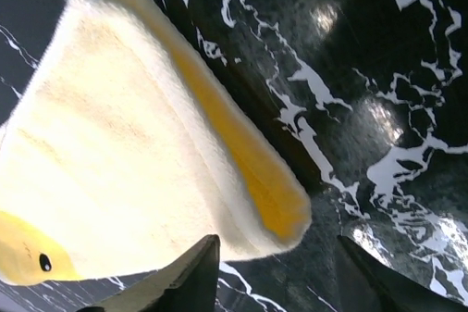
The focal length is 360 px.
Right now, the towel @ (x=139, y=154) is 3 in from the gripper tips.
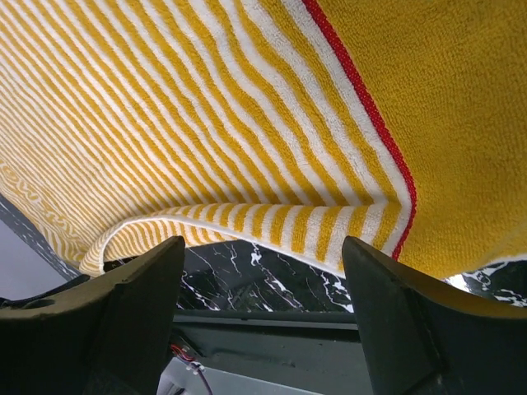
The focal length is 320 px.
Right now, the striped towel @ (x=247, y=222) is 3 in from the gripper tips.
